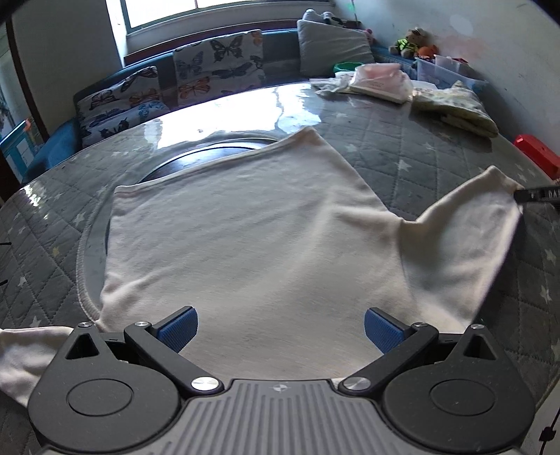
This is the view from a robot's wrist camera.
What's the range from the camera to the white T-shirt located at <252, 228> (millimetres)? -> 244 millimetres.
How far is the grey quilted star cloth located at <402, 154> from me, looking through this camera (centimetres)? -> 31.2 centimetres.
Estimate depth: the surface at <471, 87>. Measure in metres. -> 0.944 metres.
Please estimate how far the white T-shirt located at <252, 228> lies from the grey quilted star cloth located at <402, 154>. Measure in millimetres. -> 231 millimetres.
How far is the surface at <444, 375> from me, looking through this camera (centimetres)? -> 5.6 centimetres.
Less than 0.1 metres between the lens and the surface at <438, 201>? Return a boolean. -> False
